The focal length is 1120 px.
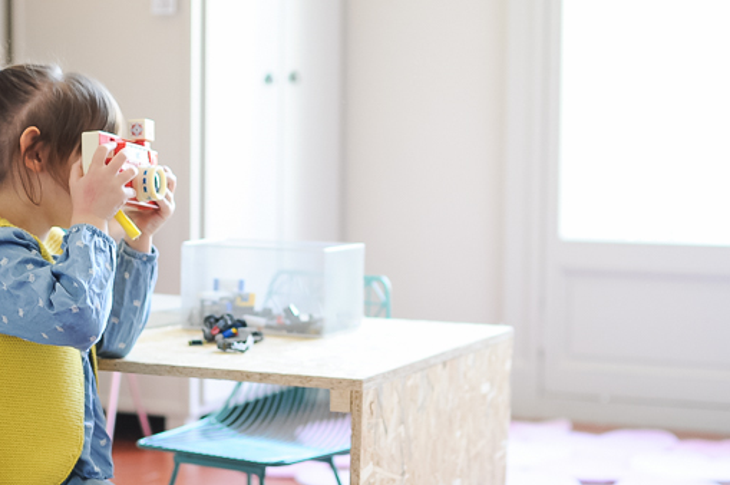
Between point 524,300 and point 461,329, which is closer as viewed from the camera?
point 461,329

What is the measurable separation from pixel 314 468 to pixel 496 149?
1.75 meters

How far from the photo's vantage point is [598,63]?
4601mm

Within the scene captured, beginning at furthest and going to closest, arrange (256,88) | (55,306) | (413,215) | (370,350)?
1. (413,215)
2. (256,88)
3. (370,350)
4. (55,306)

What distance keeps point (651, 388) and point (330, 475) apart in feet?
5.18

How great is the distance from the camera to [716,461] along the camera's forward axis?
3.86 m

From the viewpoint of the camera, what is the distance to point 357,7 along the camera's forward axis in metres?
4.94

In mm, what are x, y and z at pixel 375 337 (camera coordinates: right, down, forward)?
(19, 178, 2079)

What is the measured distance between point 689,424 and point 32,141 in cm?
342

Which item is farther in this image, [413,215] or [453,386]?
[413,215]

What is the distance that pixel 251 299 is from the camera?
220 centimetres

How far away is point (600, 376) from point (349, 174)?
1407 millimetres

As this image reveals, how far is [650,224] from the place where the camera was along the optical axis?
453 cm

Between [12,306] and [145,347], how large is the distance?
0.50 metres

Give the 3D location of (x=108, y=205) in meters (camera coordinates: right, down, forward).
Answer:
(-0.36, -0.05, 1.58)

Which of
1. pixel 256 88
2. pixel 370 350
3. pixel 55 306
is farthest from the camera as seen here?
pixel 256 88

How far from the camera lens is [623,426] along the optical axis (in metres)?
4.44

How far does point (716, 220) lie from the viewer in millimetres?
4438

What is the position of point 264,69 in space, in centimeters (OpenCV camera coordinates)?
(-38, -65, 421)

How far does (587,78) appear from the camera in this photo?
4623 mm

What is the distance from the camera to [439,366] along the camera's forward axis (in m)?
1.92

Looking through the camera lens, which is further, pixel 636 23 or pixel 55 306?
pixel 636 23

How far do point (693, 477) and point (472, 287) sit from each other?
1441 mm
